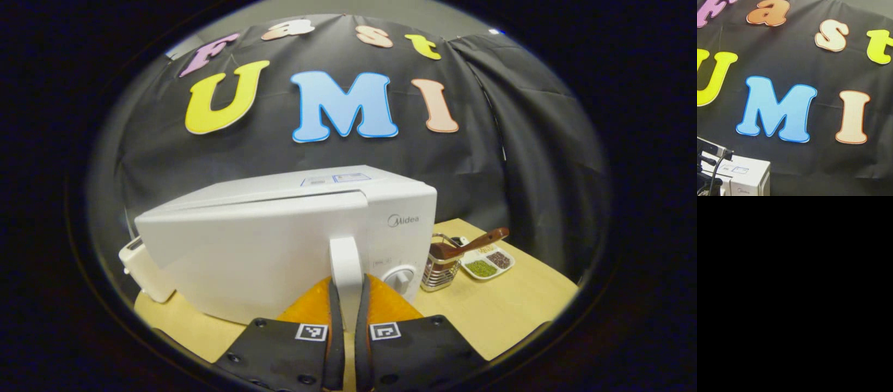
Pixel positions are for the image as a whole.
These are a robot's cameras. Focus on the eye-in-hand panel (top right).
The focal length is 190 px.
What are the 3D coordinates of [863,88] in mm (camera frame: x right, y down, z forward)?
(362, -59, 970)

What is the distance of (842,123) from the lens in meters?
0.91

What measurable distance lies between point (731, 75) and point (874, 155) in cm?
87.2

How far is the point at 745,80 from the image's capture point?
92.6 cm

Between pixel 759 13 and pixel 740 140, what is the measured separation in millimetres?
768

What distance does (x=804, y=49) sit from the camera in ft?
3.26

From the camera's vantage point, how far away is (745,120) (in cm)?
88.4

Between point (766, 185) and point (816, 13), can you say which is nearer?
point (766, 185)

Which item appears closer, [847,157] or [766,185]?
[766,185]

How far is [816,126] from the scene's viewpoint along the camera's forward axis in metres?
0.90

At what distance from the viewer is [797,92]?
937 mm

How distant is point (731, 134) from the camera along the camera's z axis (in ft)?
2.83

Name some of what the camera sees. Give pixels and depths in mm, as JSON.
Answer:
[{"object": "microwave", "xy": [743, 185], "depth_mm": 466}]

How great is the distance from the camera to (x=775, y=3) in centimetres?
104.2

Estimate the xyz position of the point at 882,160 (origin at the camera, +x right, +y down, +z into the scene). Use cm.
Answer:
(43.5, 37.1, 84.5)

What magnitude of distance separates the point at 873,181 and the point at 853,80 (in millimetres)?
621

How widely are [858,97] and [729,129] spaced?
679 mm
